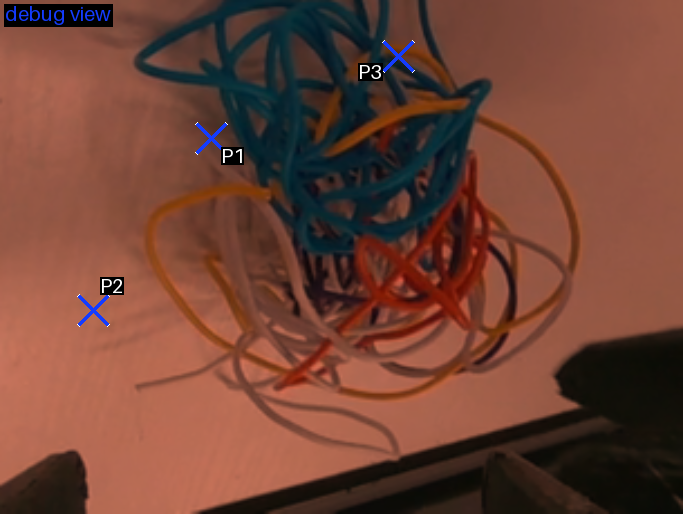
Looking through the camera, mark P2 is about 7.6 inches away.
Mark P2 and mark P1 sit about 1.9 inches from each other.
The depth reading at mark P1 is 7.3 inches.
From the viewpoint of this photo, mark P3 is 7.9 inches away.
